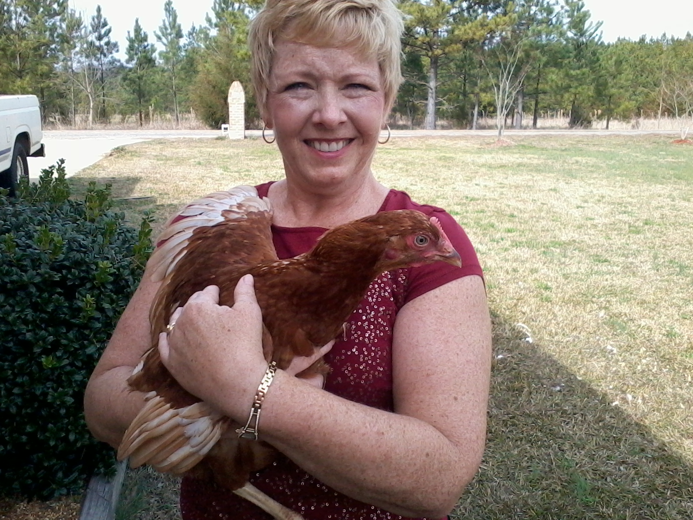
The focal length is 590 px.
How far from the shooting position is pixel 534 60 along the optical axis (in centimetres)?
3716

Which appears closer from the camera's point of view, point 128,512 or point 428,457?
point 428,457

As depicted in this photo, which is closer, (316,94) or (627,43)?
(316,94)

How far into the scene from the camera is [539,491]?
3.44 m

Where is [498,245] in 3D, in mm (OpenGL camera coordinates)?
(2104, 195, -8203)

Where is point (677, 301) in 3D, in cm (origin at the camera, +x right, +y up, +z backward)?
(346, -43, -621)

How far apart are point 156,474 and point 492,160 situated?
16.9m

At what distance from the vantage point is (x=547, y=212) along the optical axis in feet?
34.9

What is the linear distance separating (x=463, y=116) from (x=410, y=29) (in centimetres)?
1281

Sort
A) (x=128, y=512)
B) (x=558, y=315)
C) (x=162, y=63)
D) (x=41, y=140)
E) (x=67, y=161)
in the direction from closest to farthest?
(x=128, y=512) < (x=558, y=315) < (x=41, y=140) < (x=67, y=161) < (x=162, y=63)

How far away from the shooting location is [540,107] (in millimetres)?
44281

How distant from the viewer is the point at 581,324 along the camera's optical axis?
5578 millimetres

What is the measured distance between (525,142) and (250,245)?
25831 mm

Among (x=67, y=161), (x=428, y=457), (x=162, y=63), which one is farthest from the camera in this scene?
(x=162, y=63)

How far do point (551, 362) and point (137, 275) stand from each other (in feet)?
11.1

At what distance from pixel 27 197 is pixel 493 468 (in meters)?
3.61

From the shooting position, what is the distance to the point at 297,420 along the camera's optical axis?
1.15 metres

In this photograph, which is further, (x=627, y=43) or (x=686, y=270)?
(x=627, y=43)

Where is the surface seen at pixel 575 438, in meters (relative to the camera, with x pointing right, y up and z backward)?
(1.51, -1.18, -3.92)

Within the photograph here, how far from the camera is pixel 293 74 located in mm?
1542

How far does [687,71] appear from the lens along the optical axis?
35531 millimetres

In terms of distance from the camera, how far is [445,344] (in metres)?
1.39

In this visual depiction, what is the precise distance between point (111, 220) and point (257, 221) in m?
2.03
